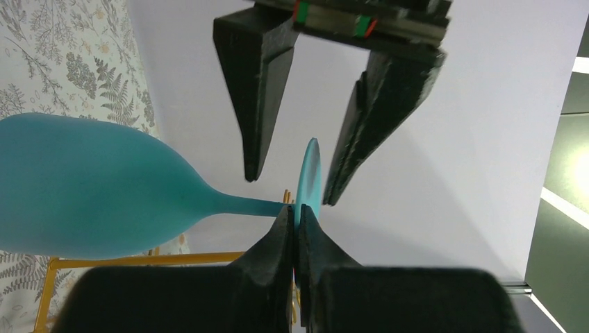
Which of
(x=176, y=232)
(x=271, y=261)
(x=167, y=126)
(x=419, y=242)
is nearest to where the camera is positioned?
(x=271, y=261)

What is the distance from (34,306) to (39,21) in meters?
0.38

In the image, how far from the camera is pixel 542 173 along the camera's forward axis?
743 millimetres

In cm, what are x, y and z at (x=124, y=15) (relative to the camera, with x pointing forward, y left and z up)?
(59.5, 34.6, 31.0)

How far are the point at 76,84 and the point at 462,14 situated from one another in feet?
2.36

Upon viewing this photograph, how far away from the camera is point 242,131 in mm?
149

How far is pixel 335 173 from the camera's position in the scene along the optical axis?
5.96 inches

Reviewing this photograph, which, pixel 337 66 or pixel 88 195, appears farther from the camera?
pixel 337 66

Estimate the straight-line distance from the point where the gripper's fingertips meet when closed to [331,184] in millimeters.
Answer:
22

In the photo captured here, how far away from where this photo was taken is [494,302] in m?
0.03

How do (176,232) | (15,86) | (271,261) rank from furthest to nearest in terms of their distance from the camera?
(15,86)
(176,232)
(271,261)

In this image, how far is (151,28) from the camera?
0.64 meters

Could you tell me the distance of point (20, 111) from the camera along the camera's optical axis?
376mm

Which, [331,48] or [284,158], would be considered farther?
[284,158]

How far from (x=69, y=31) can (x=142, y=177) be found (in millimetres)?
470

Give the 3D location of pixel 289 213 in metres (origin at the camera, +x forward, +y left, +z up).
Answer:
(0.123, 0.003, -0.018)

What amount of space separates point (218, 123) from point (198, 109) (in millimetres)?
55

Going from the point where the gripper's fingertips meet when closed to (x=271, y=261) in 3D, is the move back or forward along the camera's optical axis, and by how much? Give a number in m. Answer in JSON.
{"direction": "back", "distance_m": 0.074}

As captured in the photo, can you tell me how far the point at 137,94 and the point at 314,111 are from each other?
0.38m

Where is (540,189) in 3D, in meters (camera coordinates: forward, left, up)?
(0.761, -0.624, -0.051)

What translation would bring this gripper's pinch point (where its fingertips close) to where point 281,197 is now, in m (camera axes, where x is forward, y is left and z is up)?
(0.633, 0.040, -0.053)

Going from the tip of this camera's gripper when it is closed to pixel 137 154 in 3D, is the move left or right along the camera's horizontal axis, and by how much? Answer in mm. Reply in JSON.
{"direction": "left", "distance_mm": 79}

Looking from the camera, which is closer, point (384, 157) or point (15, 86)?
point (15, 86)

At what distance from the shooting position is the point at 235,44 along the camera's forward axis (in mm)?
124

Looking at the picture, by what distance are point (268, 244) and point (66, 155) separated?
0.382 ft

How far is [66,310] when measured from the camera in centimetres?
3.1

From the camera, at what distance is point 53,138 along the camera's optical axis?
0.15 metres
